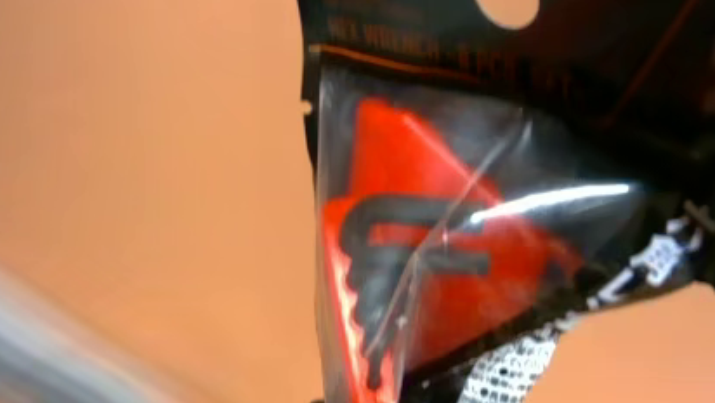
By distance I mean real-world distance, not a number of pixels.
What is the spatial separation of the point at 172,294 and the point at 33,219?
0.251 ft

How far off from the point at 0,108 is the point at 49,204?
4.9 cm

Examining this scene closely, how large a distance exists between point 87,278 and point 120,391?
65mm

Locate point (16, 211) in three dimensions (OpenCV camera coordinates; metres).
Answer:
(-0.168, 0.005, 0.278)

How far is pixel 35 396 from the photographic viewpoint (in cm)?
30.2

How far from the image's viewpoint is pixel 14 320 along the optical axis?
0.290 meters

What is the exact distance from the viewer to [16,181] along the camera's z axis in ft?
0.901

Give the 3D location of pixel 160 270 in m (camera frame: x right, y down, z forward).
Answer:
(-0.099, 0.035, 0.283)

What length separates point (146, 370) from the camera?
0.296 meters

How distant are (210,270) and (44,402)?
0.124 meters

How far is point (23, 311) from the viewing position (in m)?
0.289

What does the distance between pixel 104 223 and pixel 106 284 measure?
3.2 centimetres

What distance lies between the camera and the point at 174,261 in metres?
0.282

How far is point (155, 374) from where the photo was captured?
0.973ft

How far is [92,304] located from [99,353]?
0.028m

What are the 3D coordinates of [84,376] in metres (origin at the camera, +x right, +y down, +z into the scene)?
(-0.146, 0.093, 0.297)

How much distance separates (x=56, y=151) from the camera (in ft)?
0.890

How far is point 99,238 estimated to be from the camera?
0.281 m
